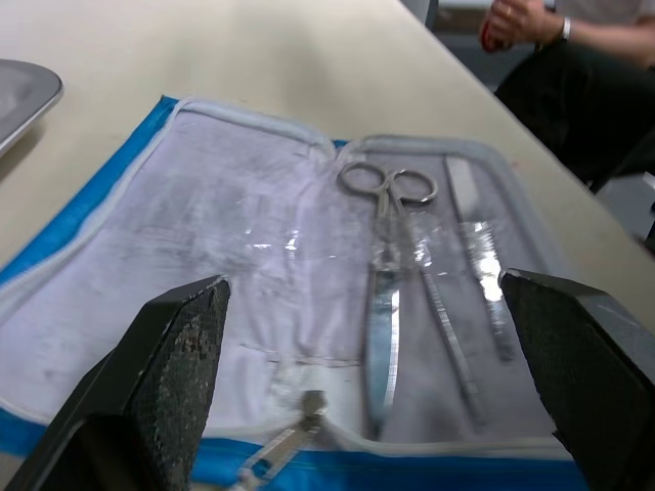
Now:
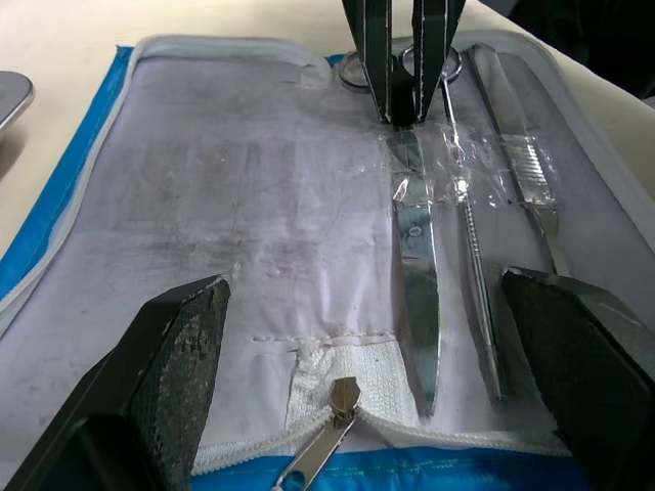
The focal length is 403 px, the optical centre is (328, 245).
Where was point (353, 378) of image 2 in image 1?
[322, 392]
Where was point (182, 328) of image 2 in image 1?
on the gripper
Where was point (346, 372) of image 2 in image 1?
[315, 386]
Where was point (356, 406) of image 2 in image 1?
[322, 414]
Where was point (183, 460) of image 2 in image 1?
on the gripper
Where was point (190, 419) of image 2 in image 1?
on the gripper
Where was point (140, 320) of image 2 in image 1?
on the gripper
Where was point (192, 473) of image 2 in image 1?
on the gripper
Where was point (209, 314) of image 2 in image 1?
on the gripper
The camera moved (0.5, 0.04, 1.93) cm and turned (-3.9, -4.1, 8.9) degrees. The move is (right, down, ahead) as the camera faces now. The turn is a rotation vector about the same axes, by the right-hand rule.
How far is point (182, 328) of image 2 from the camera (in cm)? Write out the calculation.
In image 1: it moves with the camera, so can't triangulate
Depth by eye ≈ 7.1 cm
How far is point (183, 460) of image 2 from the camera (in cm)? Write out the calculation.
In image 1: it moves with the camera, so can't triangulate
Depth by eye ≈ 6.7 cm
